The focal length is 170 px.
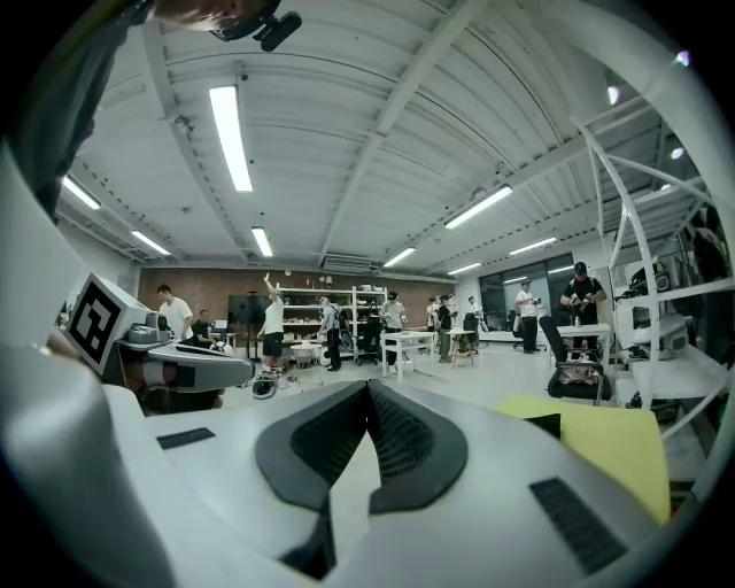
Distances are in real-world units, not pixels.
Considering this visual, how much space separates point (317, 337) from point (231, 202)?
3.305 meters

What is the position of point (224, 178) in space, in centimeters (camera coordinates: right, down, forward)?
(-191.5, -156.2, 162.5)

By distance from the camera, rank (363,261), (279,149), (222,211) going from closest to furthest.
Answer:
(279,149), (222,211), (363,261)

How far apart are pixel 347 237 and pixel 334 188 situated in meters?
1.457

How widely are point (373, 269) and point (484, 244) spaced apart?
3107mm

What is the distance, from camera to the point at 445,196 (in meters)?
2.388

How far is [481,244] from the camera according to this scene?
3.952 metres

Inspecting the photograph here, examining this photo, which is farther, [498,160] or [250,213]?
[250,213]

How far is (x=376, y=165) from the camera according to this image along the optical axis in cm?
185.3

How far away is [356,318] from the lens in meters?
4.630

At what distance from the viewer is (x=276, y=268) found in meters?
4.245

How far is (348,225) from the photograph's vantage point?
3215 millimetres

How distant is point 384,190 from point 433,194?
0.772 meters

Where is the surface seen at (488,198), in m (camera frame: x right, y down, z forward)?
(1.527, -1.269, 1.800)

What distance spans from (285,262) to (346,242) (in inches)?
73.10

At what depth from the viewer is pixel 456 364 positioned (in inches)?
129.96

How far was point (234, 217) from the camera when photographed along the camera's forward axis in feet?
8.067

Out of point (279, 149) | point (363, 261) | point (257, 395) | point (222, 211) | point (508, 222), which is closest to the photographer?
point (279, 149)

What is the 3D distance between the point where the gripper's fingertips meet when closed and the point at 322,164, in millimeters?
2410

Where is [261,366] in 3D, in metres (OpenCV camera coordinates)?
(-2.300, 1.490, 3.197)

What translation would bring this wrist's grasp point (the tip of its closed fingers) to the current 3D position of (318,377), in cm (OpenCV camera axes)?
(-90.9, 139.5, 279.1)

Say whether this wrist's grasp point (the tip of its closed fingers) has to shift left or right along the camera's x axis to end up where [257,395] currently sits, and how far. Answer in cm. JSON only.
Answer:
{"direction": "left", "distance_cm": 144.5}

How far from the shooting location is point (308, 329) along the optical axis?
4180 mm

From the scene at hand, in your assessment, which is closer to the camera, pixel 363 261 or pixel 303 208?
pixel 303 208

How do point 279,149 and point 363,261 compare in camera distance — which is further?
point 363,261

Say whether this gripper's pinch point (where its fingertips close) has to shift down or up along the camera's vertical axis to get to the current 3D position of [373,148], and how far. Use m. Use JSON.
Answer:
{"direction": "up", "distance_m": 1.513}

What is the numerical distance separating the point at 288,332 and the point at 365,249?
2.823 m
